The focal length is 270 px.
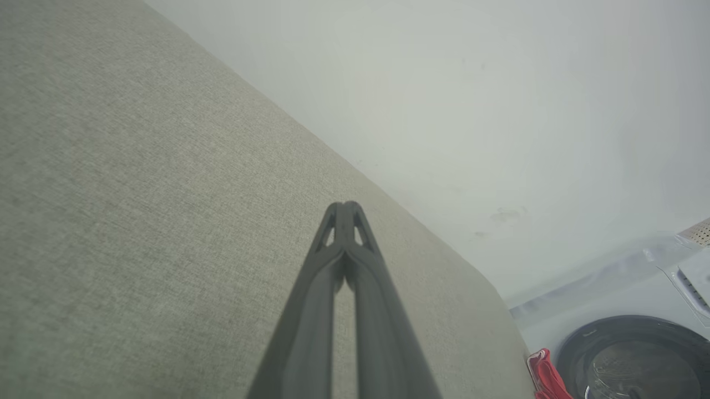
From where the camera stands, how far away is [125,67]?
9.11 inches

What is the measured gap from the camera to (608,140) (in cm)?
67.9

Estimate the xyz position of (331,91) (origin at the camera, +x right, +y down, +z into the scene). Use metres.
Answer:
(-0.049, -0.217, 0.597)

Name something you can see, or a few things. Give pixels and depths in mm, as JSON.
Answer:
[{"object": "garment", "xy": [546, 373], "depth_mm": 468}, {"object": "round dark-rimmed machine door", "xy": [633, 360], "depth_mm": 842}]

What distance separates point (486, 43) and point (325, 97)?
0.347 meters

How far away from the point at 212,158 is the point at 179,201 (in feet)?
0.194

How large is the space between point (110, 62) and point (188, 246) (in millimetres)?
181

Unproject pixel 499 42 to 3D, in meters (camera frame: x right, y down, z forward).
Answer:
(0.293, -0.299, 0.542)

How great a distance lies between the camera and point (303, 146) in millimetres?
381

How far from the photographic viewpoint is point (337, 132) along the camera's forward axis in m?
0.655

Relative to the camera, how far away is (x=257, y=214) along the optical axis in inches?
9.32

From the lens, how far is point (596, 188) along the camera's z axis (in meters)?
0.770

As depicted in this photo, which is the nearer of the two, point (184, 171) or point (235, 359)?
point (235, 359)

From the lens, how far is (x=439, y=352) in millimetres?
305

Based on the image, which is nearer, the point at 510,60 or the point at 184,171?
the point at 184,171

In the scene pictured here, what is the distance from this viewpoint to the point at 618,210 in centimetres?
82.2

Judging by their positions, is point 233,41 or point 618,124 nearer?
point 233,41

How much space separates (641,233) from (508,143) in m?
0.672
